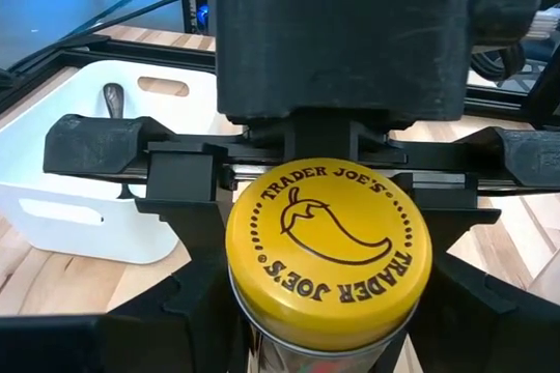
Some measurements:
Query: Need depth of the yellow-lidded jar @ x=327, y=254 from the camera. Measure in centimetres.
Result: Approx. 7.2cm
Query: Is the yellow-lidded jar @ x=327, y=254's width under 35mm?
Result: No
